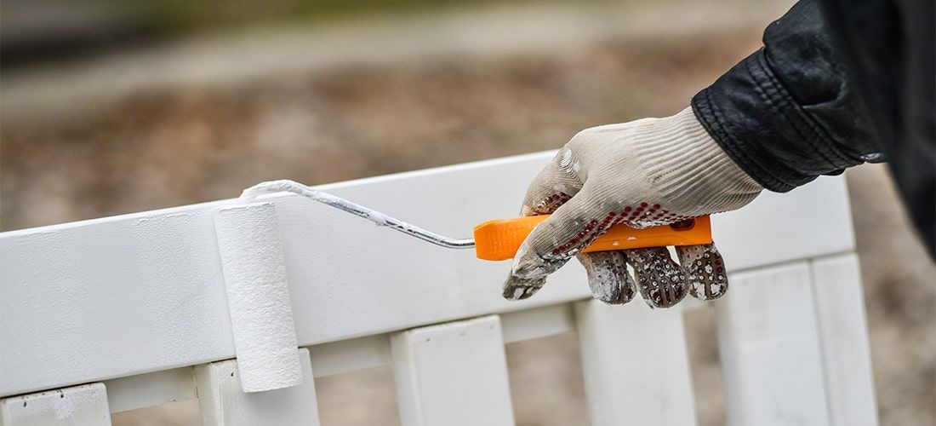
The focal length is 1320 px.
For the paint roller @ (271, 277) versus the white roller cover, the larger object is the paint roller.
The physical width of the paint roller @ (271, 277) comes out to 11cm.
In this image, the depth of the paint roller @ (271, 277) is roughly 75cm.
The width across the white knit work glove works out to 11cm.
